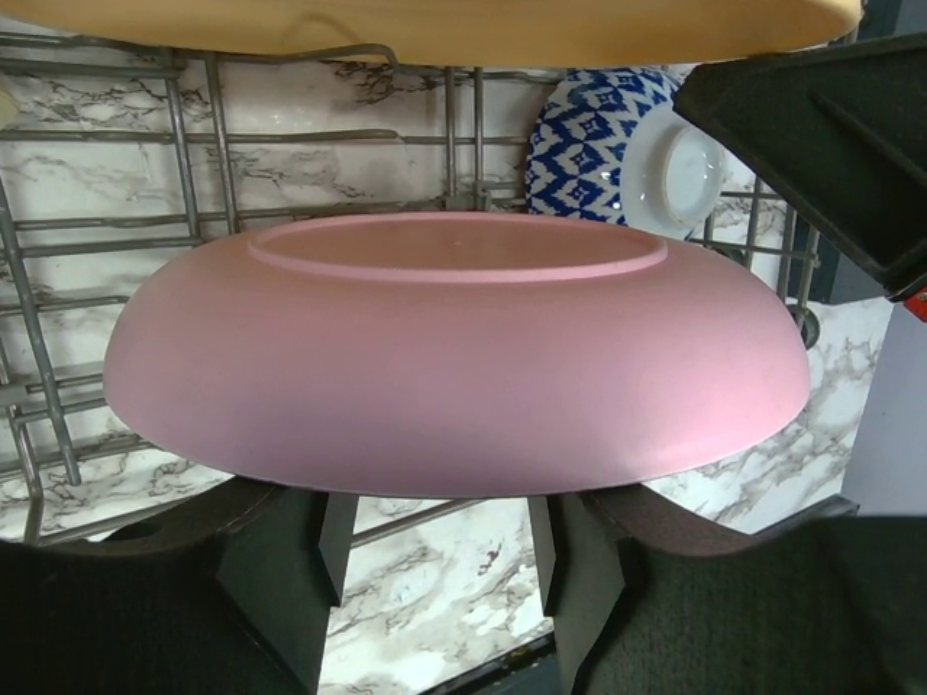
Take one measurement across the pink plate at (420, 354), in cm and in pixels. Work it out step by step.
Actual size ≈ 14.5 cm
Edge pixels: (106, 355), (804, 355)
Size in pixels = 804 − 106 = 698 px
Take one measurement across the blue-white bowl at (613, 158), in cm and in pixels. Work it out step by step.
Actual size ≈ 9.7 cm
Edge pixels: (533, 130), (723, 163)
Size in pixels = √((723 − 533)² + (163 − 130)²) = 193 px
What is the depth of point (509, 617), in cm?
40.8
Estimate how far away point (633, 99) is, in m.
0.26
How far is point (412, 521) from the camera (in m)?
0.33
